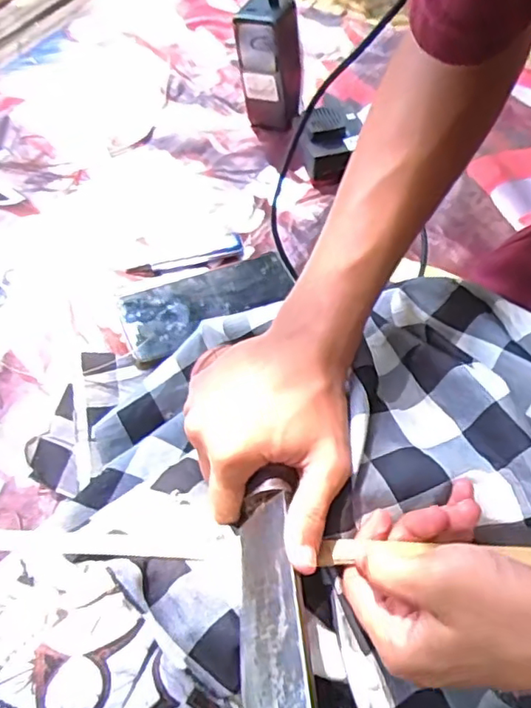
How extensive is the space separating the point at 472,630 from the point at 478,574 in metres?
0.022

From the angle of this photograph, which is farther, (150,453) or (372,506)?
(150,453)

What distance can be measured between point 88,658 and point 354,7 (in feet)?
6.371

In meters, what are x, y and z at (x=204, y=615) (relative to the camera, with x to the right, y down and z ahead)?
(-0.029, 0.125, 0.284)

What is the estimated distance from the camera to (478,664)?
243 mm

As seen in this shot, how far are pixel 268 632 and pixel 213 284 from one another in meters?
0.335

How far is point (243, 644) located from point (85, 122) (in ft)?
2.042

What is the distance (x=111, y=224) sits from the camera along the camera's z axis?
600 millimetres

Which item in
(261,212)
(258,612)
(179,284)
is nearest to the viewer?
(258,612)

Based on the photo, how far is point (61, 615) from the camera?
0.292 meters

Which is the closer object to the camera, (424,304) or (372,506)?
(372,506)

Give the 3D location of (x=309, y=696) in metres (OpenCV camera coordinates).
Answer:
(0.017, 0.137, 0.239)

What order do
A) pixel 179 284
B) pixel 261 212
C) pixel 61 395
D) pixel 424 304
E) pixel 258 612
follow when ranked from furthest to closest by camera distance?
pixel 261 212 → pixel 179 284 → pixel 61 395 → pixel 424 304 → pixel 258 612

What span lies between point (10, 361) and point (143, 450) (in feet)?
0.575

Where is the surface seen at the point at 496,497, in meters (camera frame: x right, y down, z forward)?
(0.122, 0.076, 0.314)

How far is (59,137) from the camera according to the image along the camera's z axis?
2.223ft

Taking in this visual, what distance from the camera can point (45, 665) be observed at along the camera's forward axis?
273 mm

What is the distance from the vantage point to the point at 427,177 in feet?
1.051

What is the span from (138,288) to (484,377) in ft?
1.108

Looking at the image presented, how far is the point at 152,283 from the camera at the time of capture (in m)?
0.553

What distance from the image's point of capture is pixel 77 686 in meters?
0.269

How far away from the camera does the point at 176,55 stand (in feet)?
2.485
